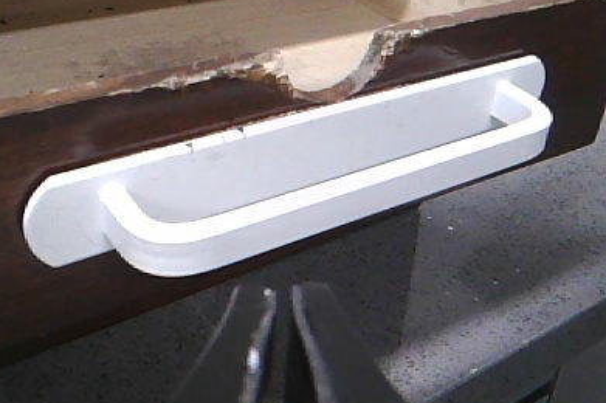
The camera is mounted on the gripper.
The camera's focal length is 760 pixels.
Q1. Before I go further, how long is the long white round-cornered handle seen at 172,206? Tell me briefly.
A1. I'd guess 7.1 in.

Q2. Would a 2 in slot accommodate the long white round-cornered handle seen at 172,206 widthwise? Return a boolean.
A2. True

